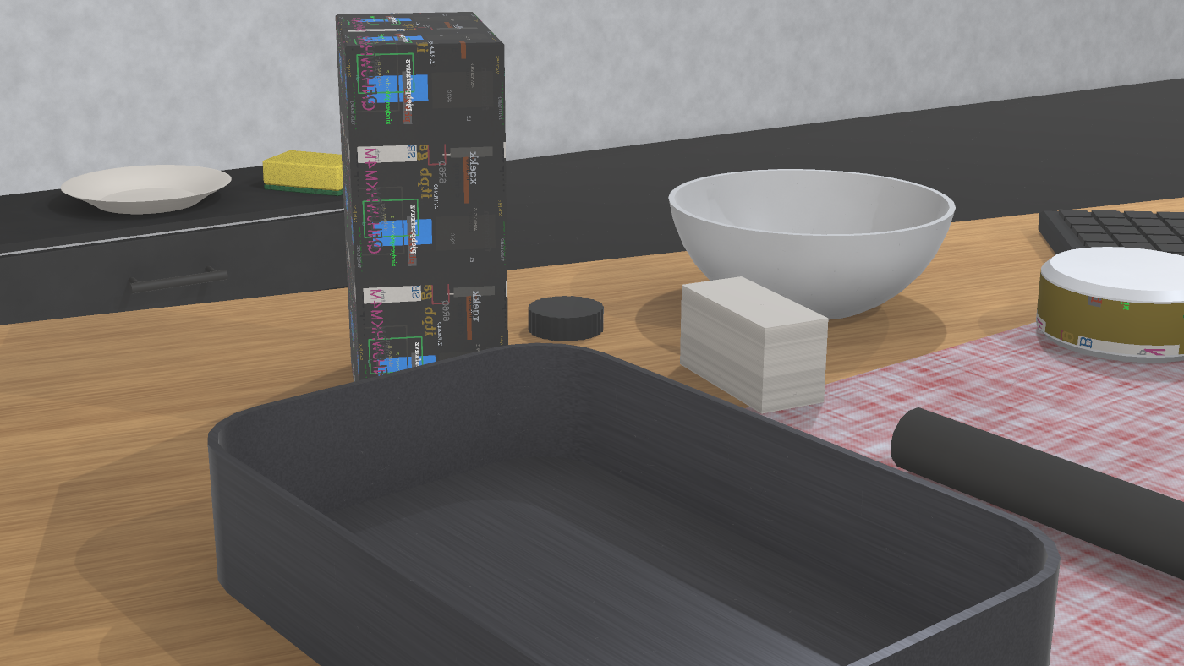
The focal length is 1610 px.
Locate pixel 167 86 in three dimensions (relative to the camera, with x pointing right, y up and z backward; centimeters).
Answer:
(-104.7, 60.7, -395.3)

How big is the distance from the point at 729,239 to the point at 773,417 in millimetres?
124

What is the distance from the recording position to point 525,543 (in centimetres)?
55.5

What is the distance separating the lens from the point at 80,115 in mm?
3862

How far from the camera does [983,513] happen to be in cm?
47.4

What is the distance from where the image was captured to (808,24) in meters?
4.95

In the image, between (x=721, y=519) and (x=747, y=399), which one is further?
(x=747, y=399)

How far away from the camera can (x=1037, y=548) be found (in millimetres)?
455

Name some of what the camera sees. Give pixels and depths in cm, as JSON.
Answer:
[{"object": "cap", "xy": [566, 318], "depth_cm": 77.1}, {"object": "box", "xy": [422, 187], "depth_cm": 62.3}]

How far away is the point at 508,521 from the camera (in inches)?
22.53

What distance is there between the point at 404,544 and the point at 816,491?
142mm

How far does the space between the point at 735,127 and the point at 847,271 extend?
4200 mm

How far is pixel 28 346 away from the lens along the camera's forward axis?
2.510ft

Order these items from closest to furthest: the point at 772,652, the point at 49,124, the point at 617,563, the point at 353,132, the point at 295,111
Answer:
the point at 772,652
the point at 617,563
the point at 353,132
the point at 49,124
the point at 295,111

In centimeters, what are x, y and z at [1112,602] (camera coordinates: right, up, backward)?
(16.9, -8.8, -52.2)

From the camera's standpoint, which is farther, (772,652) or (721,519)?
(721,519)

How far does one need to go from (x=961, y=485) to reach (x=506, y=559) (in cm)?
17.4

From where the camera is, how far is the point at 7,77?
12.300 ft
